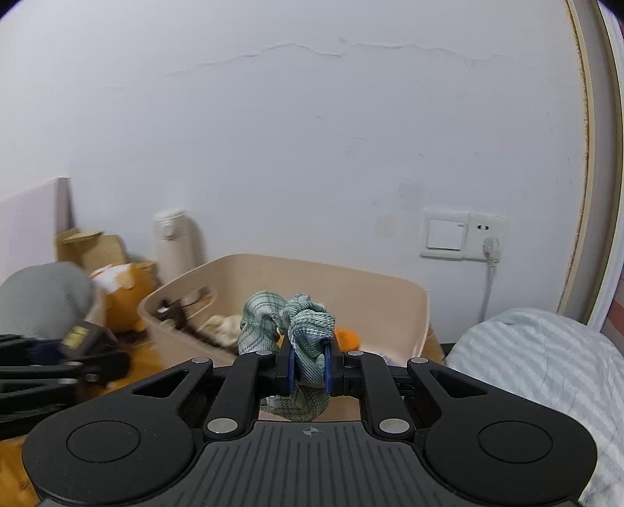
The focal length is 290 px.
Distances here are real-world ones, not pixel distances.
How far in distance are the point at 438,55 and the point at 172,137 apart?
0.505m

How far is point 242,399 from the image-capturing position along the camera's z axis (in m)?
0.068

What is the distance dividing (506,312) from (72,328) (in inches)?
26.38

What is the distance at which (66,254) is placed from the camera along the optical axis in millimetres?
507

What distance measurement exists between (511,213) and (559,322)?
0.753ft

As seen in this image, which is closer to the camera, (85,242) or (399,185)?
(399,185)

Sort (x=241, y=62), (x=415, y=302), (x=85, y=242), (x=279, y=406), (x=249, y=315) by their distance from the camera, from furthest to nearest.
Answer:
(x=85, y=242), (x=241, y=62), (x=415, y=302), (x=249, y=315), (x=279, y=406)

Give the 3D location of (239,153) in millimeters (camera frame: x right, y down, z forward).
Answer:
(-124, -210, 470)

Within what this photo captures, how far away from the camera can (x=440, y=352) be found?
39.4 cm

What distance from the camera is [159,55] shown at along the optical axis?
391 millimetres

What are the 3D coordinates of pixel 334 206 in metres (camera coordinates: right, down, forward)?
(0.041, -0.115, 0.494)

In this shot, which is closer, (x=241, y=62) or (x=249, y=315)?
(x=249, y=315)

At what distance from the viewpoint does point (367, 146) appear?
1.462ft

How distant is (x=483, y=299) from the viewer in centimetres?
53.1

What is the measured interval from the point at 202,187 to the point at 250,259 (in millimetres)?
190

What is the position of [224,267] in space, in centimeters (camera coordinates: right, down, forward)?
(-13.0, -0.9, 42.8)

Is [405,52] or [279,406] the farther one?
[405,52]

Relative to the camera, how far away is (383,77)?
39.2 centimetres

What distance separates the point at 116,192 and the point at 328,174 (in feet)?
1.495

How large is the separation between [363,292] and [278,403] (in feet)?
0.893

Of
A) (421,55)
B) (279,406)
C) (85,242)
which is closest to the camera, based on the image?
(279,406)

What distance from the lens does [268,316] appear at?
145 millimetres

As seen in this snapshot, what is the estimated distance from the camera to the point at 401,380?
0.280 feet
